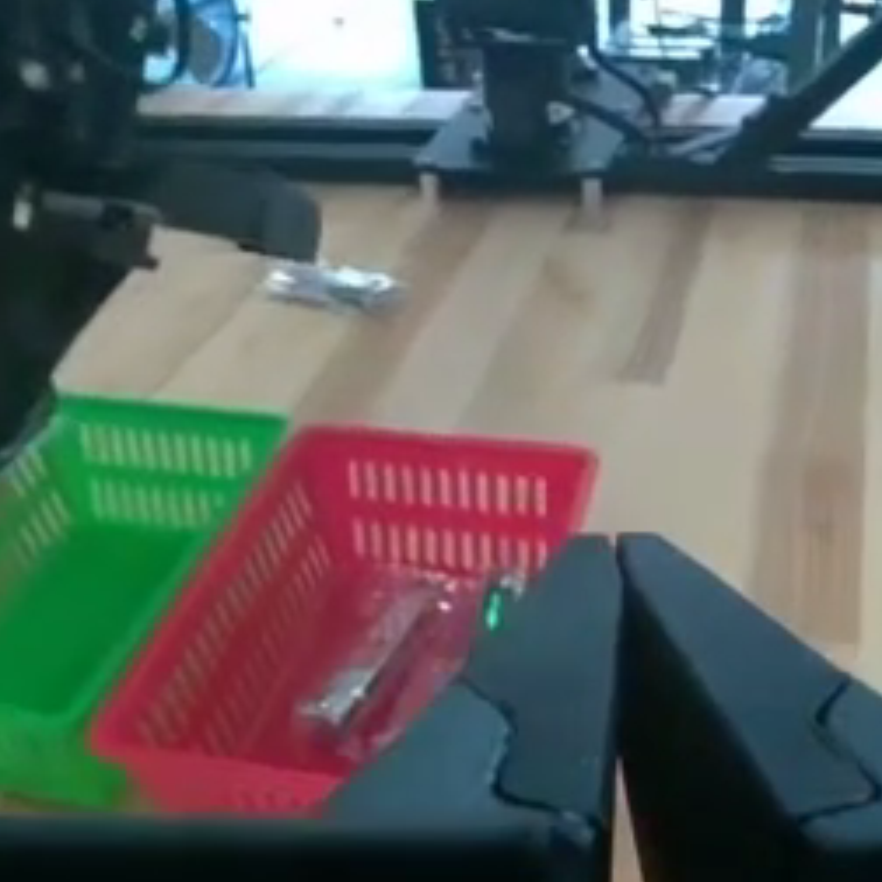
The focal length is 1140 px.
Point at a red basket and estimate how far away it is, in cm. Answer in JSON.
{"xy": [372, 502], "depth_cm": 41.7}
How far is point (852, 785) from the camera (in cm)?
6.1
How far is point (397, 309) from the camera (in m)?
0.61
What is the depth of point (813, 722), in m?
0.07
